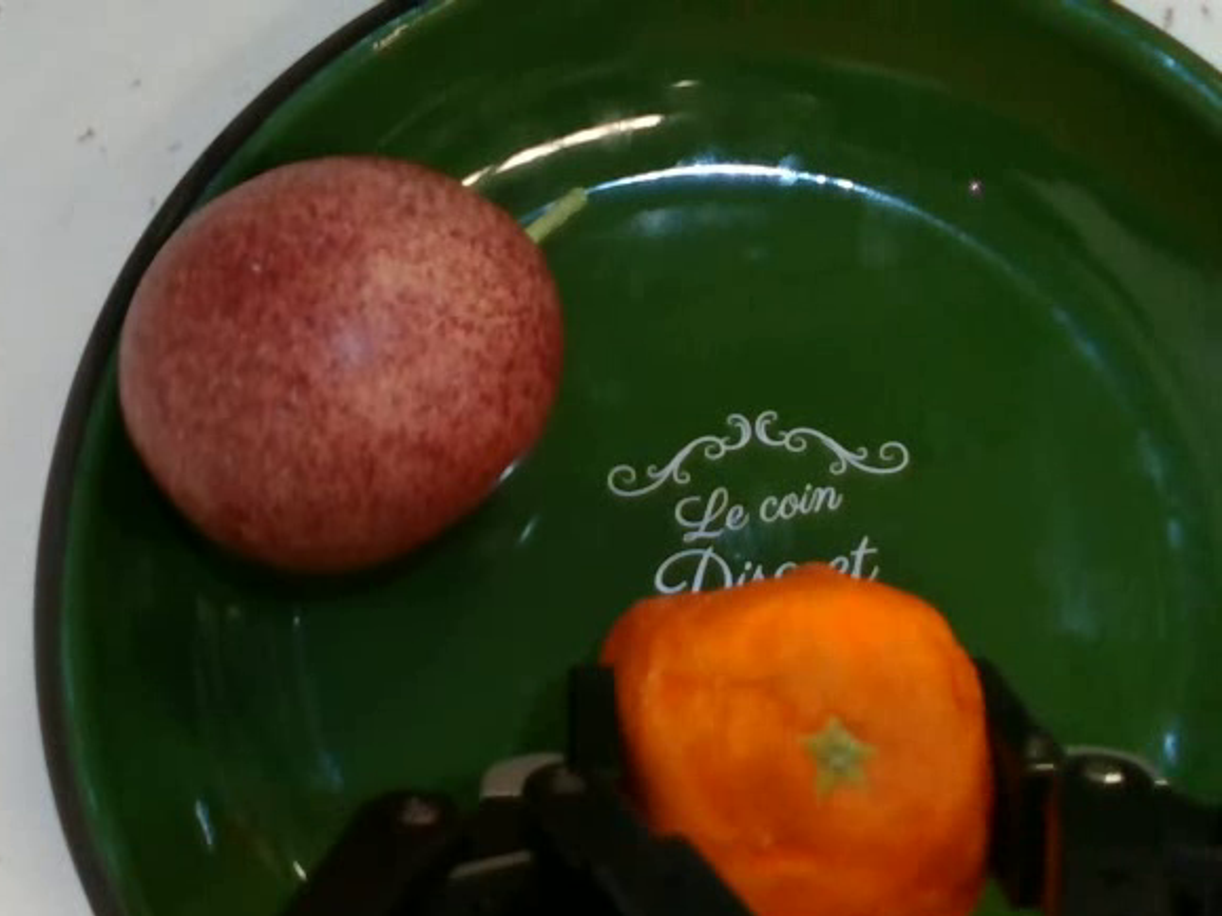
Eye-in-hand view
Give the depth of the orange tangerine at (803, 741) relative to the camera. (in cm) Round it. 16 centimeters
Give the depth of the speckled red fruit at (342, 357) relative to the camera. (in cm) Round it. 17 centimeters
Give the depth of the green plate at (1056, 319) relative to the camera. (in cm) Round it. 24 centimeters
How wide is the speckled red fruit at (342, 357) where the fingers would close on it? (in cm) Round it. 6 centimeters
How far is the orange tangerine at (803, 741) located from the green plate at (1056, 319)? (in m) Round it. 0.12 meters
